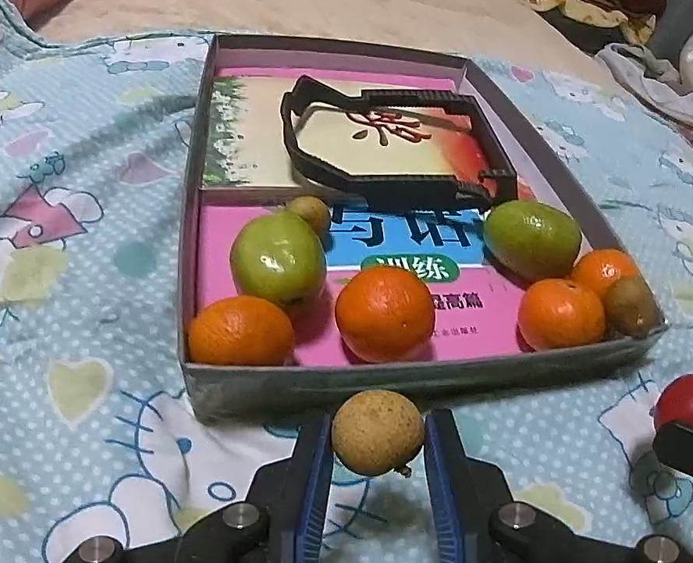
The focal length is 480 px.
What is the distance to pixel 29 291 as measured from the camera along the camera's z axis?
0.591 feet

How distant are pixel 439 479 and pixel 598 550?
3.6 cm

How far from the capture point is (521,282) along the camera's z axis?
24.5 cm

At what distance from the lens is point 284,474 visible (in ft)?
0.303

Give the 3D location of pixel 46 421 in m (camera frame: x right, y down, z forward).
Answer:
(-0.115, 0.051, 0.150)

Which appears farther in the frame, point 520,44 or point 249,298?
point 520,44

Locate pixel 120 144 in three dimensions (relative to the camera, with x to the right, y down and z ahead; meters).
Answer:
(-0.135, -0.082, 0.254)

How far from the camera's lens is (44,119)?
10.68 inches

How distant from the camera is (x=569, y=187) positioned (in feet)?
0.924

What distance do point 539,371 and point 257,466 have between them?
0.121m

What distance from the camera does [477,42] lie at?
54.1 cm

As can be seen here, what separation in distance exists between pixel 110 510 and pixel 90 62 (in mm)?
363

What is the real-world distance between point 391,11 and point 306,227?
51.0cm

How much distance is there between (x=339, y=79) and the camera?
1.185ft

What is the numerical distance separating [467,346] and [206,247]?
0.428ft

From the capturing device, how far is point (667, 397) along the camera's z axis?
145 millimetres

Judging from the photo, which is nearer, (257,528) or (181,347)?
(257,528)

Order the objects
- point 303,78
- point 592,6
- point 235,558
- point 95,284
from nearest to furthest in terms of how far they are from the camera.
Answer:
point 235,558 → point 95,284 → point 303,78 → point 592,6

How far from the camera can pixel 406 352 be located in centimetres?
18.0

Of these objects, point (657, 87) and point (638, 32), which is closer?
point (657, 87)

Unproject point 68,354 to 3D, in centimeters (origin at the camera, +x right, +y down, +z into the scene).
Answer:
(-11.1, 2.8, 16.6)

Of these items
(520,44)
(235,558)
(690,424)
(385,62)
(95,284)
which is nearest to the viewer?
(235,558)

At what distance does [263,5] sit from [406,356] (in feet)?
1.641
